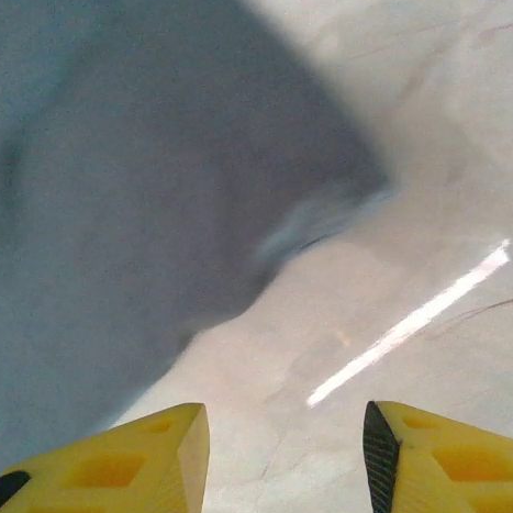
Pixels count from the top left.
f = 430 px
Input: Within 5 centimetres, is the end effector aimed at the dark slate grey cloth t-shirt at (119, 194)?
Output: no
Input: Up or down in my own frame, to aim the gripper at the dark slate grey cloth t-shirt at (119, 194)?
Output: up
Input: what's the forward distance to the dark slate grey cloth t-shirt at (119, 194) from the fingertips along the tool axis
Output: 65 millimetres
